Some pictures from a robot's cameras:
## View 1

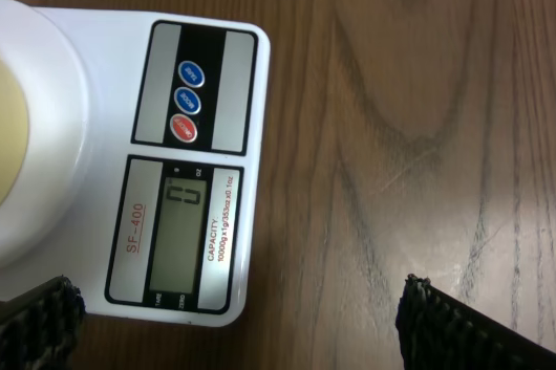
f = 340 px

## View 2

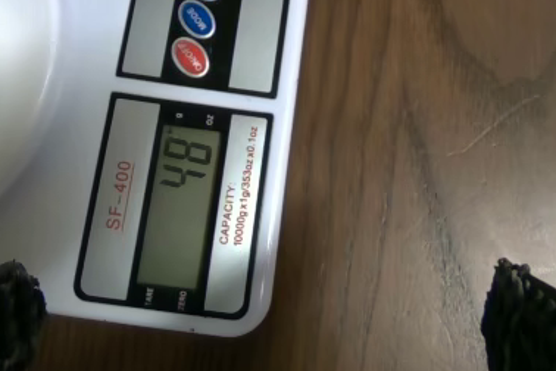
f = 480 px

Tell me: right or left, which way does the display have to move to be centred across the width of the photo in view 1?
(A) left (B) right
B
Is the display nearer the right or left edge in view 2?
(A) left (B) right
A
